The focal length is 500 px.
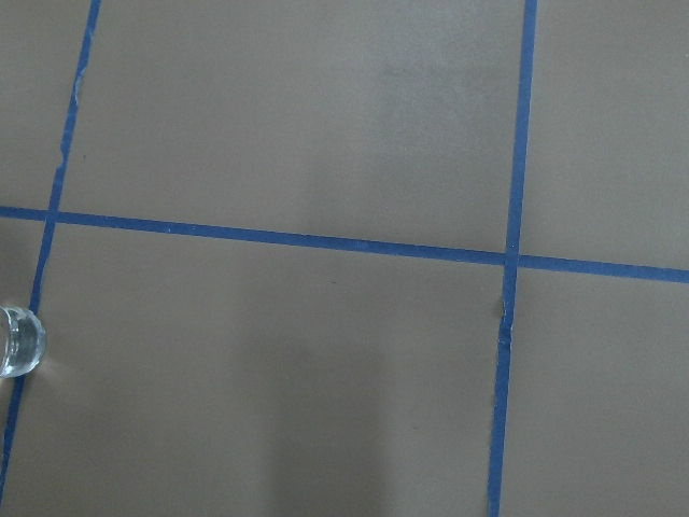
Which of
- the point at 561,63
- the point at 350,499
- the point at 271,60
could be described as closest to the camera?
the point at 350,499

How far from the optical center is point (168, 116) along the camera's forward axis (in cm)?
44.8

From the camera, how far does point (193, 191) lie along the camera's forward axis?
43.5 cm

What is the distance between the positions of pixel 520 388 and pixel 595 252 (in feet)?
0.400

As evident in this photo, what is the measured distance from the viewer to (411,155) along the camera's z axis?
1.372 feet

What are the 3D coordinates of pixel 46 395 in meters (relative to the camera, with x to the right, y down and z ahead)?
(-0.256, 0.119, 0.425)

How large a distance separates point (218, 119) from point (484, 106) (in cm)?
23.1

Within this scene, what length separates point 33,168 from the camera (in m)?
0.456

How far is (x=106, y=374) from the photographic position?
42.2 centimetres

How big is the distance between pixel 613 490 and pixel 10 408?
0.492 m

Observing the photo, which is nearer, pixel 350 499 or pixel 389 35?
pixel 350 499

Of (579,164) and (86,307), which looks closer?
(579,164)

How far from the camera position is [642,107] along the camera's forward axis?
1.321 feet

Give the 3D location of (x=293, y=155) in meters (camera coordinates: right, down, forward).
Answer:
(-0.045, -0.087, 0.429)

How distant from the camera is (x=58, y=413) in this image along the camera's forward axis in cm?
42.1

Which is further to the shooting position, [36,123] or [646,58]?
[36,123]

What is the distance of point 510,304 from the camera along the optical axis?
1.290 feet

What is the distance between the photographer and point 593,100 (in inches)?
16.05

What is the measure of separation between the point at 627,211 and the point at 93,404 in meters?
0.465

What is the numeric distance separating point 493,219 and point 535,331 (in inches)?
3.71

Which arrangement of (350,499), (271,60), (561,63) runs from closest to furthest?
(350,499)
(561,63)
(271,60)

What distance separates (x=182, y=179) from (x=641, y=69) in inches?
15.60

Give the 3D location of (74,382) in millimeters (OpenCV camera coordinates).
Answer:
(-231, 107, 423)
